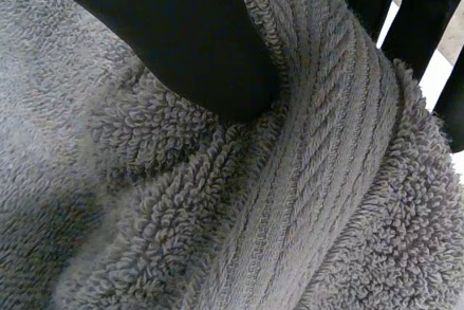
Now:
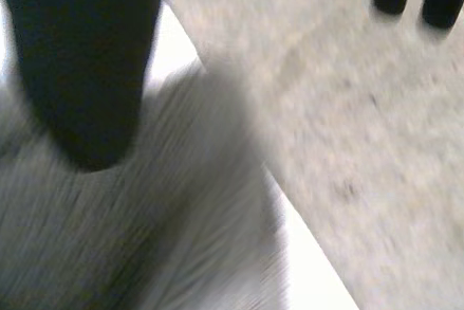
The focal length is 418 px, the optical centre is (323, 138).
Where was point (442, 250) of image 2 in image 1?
out of view
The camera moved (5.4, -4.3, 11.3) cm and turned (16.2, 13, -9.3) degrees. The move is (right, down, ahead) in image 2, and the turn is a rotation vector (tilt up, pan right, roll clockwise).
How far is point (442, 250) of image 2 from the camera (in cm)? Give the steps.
Match in image 1: out of view, so can't triangulate
Estimated depth ≈ 49.2 cm
